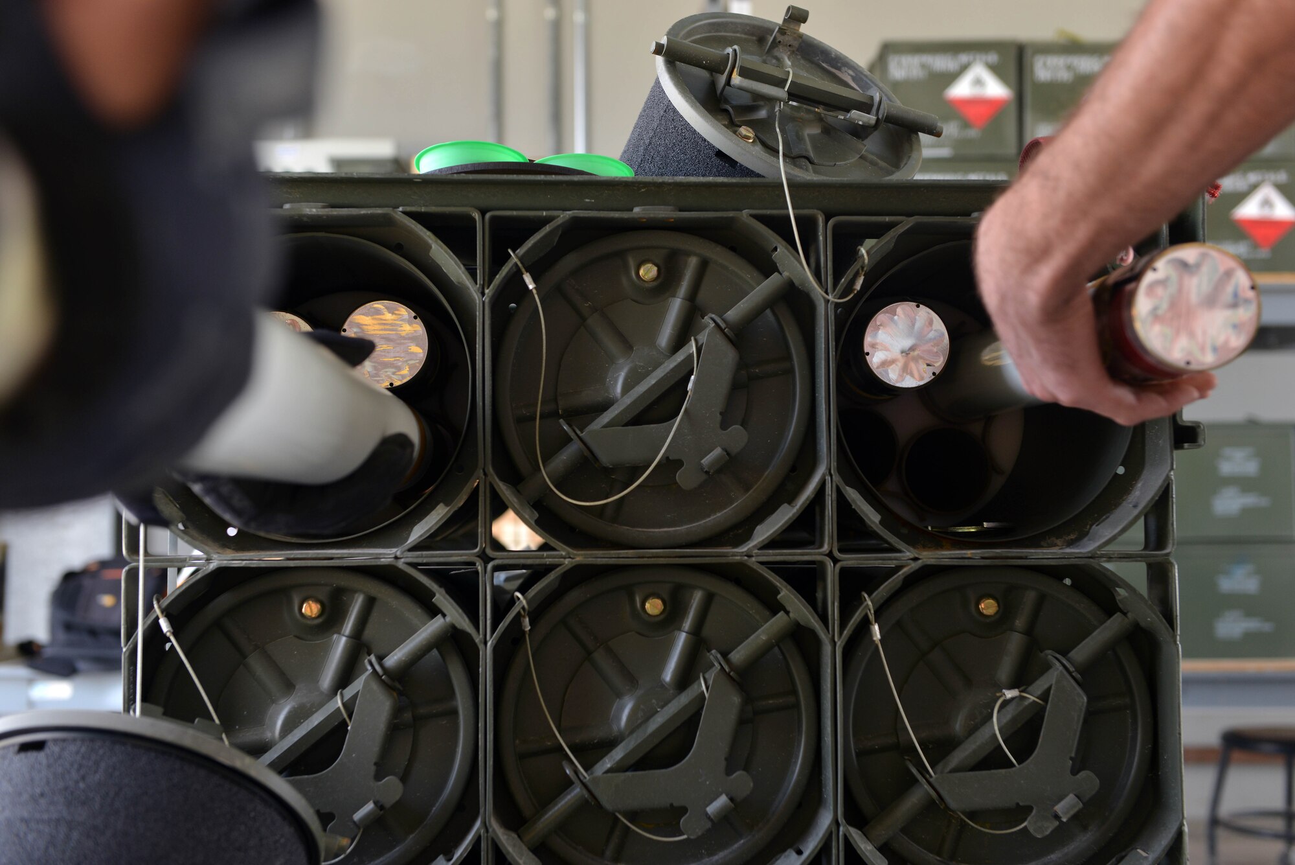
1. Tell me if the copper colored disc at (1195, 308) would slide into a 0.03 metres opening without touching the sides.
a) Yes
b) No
b) No
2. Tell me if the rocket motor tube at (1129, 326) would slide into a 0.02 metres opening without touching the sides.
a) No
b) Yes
a) No
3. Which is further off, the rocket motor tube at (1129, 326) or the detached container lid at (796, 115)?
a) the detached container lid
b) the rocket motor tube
a) the detached container lid
